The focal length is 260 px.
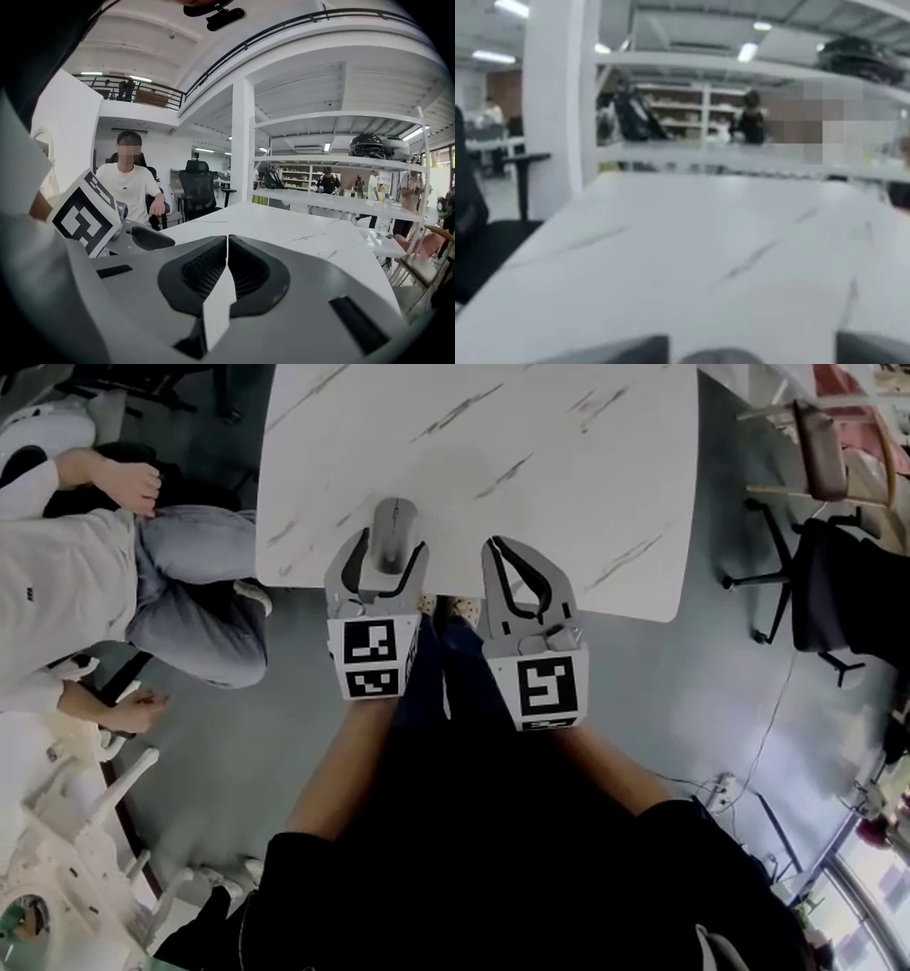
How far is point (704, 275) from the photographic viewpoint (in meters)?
0.26

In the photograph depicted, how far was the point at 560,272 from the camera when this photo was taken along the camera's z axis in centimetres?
26.5

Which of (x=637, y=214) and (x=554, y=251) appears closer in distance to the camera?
(x=554, y=251)

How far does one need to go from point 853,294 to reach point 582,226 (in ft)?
1.16

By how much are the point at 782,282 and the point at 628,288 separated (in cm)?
15.3

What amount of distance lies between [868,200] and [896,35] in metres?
1.37

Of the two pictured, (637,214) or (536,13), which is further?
(536,13)

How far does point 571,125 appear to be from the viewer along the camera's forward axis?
43.95 inches

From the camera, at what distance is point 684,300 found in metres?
0.22

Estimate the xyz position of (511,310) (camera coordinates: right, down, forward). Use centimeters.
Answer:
(-15.4, 10.6, 20.6)

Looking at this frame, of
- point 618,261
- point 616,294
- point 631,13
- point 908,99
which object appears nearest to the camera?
point 616,294

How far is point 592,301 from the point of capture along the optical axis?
222mm

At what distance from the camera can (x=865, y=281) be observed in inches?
9.18

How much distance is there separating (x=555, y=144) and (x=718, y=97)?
464.5 centimetres

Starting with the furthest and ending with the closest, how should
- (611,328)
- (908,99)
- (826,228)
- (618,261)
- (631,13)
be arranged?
(631,13) > (908,99) > (826,228) > (618,261) > (611,328)

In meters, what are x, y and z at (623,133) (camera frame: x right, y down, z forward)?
(-0.342, -0.278, 1.563)

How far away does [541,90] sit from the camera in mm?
1057

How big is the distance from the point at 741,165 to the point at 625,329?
1039mm

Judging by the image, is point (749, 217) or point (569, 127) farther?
point (569, 127)

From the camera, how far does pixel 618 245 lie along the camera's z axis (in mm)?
321

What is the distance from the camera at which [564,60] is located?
102.4 cm

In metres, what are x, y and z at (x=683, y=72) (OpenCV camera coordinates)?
(-0.011, -0.641, 1.527)

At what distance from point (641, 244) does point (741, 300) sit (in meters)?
0.15
